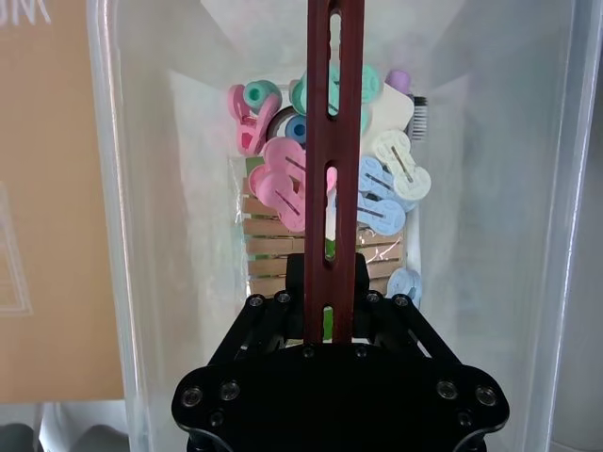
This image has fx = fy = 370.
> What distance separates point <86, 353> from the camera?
48.3 centimetres
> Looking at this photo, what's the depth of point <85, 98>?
41.2 centimetres
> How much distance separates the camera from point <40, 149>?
42.5 centimetres
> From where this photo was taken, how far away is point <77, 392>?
49.5 centimetres
